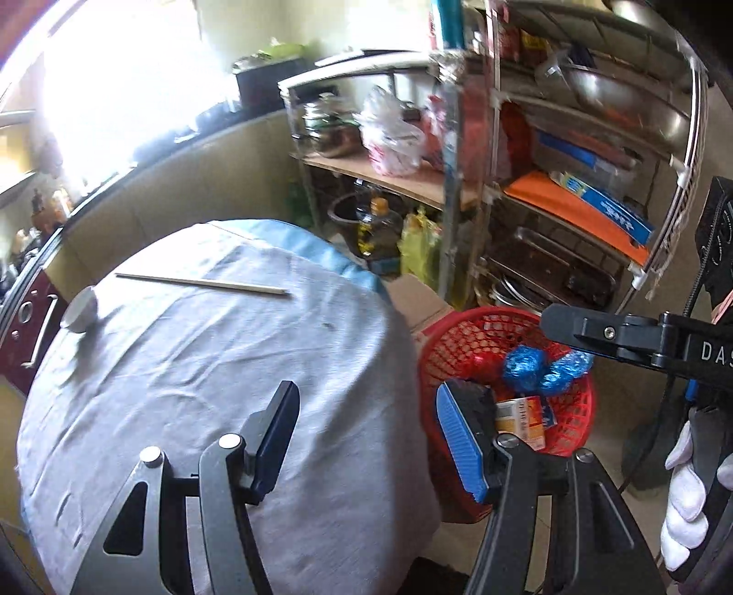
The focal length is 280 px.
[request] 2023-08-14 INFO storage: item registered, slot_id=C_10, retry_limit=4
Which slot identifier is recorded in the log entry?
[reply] The recorded slot identifier is C_10.
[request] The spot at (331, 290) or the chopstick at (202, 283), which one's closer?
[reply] The spot at (331, 290)
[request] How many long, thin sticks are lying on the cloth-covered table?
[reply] There is one long, thin stick on the table.
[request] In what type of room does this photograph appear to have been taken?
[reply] A kitchen
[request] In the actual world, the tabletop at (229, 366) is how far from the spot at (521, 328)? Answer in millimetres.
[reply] 397 millimeters
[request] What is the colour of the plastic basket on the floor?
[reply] Bright red
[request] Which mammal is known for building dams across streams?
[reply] The beaver is known for building dams across streams.
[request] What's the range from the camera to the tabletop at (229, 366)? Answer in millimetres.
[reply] 293 millimeters
